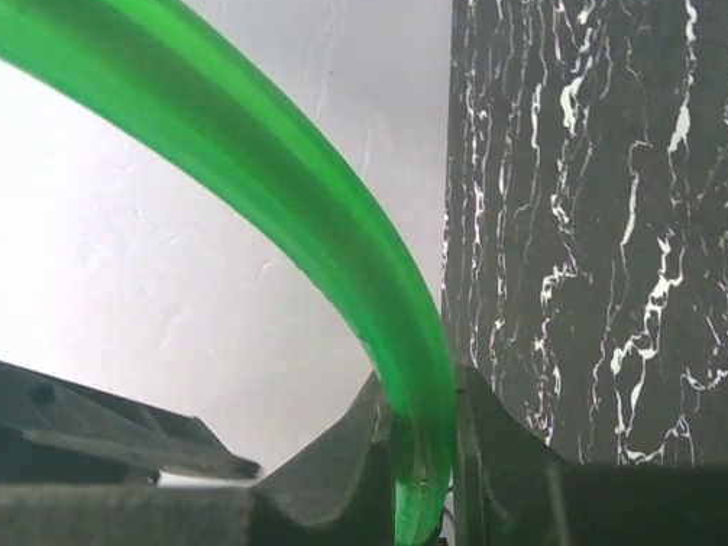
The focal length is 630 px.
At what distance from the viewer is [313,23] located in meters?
0.708

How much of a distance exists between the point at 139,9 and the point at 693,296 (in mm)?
352

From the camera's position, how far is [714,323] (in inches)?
12.98

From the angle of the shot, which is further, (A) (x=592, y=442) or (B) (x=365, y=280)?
(A) (x=592, y=442)

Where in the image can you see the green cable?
[410, 378]

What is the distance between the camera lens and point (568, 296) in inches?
18.90

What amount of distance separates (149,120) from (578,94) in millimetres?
436

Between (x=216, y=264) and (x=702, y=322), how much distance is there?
55.7cm

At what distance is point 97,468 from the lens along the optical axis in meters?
0.252

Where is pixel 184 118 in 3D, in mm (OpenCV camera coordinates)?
(-19, -17, 71)

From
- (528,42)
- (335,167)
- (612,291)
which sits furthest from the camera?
(528,42)

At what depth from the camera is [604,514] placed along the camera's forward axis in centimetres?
3.4

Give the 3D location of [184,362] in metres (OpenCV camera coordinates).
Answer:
(-0.214, 0.109, 0.785)

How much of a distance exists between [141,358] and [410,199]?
37.4 centimetres

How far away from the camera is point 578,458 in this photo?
47.7 cm

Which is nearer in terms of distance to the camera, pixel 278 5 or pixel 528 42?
pixel 528 42

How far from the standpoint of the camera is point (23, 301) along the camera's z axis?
72.6 cm

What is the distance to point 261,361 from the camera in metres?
0.805
